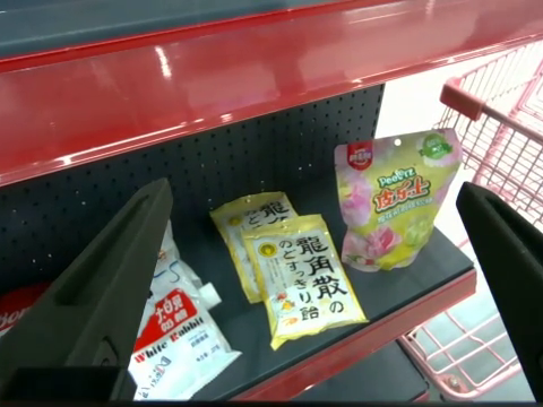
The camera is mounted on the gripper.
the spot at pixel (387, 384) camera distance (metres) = 0.81
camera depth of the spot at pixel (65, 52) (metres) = 0.13
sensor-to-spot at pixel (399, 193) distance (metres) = 0.48
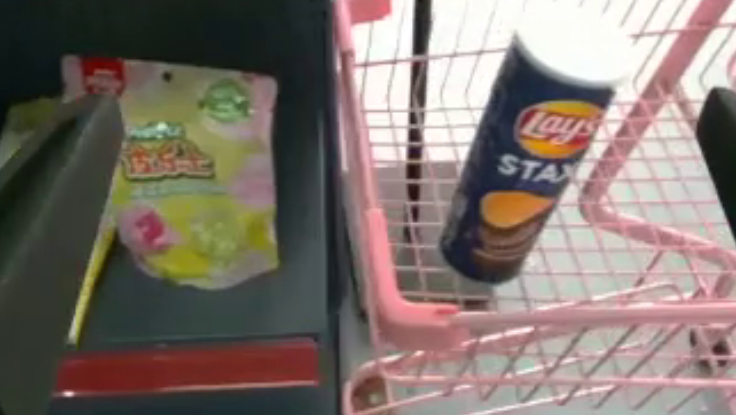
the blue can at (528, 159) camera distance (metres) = 0.47
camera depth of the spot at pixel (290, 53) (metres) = 0.77
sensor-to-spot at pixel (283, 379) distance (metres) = 0.66
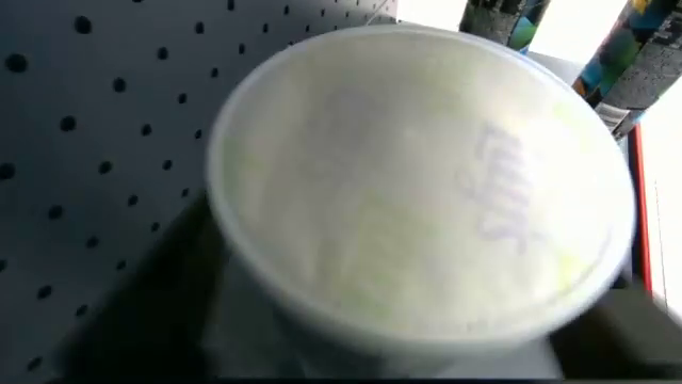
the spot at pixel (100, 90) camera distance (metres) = 0.15
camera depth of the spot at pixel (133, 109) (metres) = 0.16
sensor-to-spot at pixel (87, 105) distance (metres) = 0.14
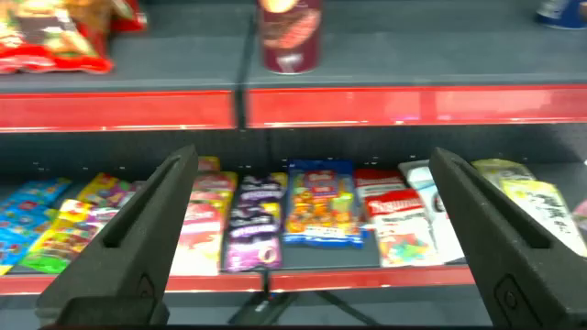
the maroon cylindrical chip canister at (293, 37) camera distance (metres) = 0.30
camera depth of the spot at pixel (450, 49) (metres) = 0.38
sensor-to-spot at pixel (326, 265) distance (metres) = 0.61
